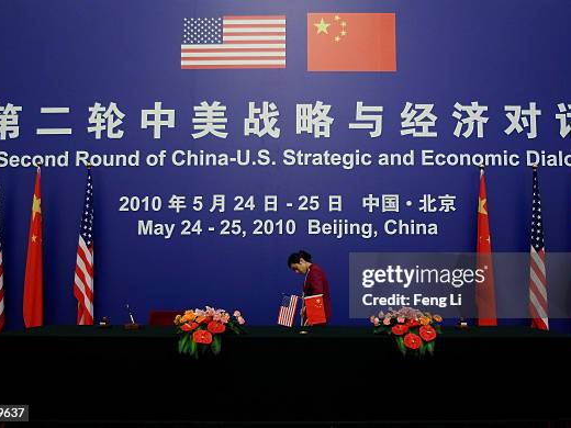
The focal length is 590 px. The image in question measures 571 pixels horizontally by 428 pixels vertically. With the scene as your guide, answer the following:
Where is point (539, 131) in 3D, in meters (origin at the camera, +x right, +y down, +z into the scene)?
(2.49, -0.81, 5.78)

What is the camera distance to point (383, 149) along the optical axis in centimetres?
582

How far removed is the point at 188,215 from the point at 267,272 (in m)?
0.95

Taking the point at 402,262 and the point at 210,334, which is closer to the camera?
the point at 210,334

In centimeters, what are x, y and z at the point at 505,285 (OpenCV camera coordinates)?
(210, 69, 564)

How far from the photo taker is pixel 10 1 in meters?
6.04

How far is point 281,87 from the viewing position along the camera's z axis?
19.3 ft

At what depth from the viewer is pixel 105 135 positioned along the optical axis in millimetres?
5873

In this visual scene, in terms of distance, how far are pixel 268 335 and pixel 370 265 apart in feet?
8.91

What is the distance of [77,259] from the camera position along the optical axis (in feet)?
18.3

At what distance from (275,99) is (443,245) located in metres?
2.18

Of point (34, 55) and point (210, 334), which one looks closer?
point (210, 334)

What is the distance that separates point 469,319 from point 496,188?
4.30 feet

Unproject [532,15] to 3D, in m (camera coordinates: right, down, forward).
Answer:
(2.46, -1.98, 5.91)

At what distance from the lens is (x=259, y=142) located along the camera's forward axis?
5.85 meters

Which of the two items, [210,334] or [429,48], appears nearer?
[210,334]

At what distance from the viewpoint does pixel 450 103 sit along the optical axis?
5839 millimetres

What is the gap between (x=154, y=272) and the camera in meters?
5.78

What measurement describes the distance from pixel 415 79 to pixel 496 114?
2.85 feet

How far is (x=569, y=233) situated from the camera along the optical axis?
18.8ft

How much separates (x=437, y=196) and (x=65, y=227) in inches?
144
